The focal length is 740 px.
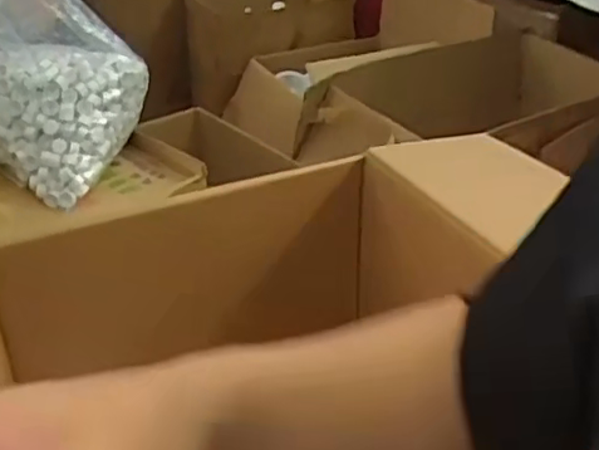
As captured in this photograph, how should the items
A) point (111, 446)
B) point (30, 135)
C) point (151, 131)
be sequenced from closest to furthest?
point (111, 446) → point (30, 135) → point (151, 131)

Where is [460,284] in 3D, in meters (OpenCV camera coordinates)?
(0.240, 0.089, 1.131)

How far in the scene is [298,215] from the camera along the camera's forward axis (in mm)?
949

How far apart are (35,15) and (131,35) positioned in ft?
5.467

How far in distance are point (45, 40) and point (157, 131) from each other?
79.3 cm

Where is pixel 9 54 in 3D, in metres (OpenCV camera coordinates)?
(-0.412, -0.242, 1.019)

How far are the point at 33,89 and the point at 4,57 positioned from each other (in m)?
0.094

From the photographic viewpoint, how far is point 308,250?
3.297 ft

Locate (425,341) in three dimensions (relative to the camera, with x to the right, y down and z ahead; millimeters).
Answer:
(63, 59, 383)

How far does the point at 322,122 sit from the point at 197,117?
372 millimetres

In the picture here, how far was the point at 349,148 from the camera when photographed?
156.4 cm

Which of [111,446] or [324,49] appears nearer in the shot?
[111,446]

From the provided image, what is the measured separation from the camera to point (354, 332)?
0.367m

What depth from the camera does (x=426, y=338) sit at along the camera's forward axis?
0.384m

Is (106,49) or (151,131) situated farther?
(151,131)

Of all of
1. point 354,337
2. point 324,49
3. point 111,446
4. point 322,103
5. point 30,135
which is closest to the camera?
point 111,446

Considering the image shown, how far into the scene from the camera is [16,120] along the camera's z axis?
38.79 inches

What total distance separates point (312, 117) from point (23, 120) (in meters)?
0.730

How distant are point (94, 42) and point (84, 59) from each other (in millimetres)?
52

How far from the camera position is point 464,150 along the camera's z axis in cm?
94.2

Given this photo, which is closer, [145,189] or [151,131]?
[145,189]

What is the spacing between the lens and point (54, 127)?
0.984 m

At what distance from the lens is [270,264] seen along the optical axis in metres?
0.997
